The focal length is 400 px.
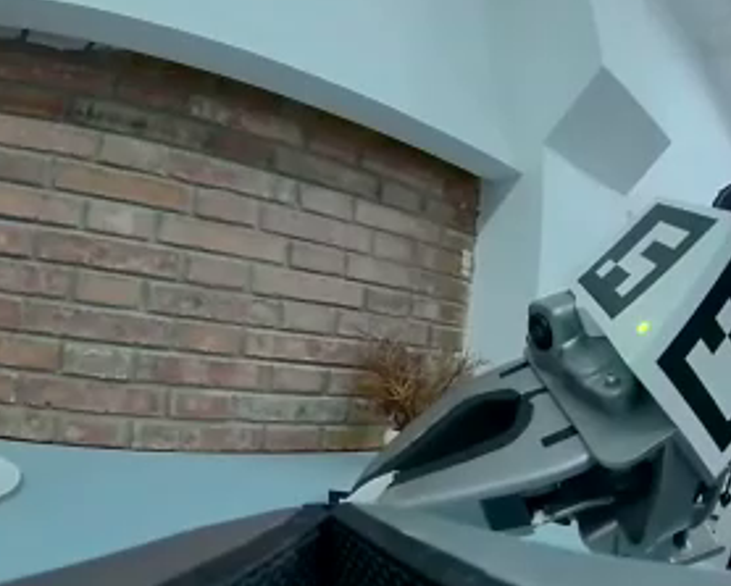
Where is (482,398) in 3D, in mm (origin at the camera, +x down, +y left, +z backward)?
(51, -58, -189)

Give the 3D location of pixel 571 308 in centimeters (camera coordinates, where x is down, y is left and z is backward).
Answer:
(0.6, -8.9, -16.4)

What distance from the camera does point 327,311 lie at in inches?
30.52

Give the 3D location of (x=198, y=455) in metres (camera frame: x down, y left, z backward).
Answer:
(0.285, 0.287, -0.619)

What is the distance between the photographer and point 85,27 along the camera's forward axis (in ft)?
1.54

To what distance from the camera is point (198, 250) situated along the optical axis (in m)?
0.65

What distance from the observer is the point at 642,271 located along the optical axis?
13.3cm

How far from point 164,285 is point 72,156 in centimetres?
26.8

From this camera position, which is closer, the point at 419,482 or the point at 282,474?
the point at 419,482

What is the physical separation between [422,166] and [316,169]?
27.3 cm

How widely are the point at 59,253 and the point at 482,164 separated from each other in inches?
33.96

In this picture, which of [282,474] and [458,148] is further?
[458,148]

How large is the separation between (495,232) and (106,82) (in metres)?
0.87

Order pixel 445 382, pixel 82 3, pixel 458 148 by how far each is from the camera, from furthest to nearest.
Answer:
1. pixel 458 148
2. pixel 445 382
3. pixel 82 3

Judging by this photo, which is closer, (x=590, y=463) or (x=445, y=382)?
(x=590, y=463)

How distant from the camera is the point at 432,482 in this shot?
152 millimetres

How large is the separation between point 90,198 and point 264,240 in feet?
1.02

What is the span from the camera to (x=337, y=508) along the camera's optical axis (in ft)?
0.34

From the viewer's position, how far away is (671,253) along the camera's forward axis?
12.6cm

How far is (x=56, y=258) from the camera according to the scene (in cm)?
51.8

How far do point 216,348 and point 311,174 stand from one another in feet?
1.25

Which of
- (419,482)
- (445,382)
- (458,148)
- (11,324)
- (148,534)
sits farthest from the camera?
(458,148)

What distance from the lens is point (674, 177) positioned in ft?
4.88
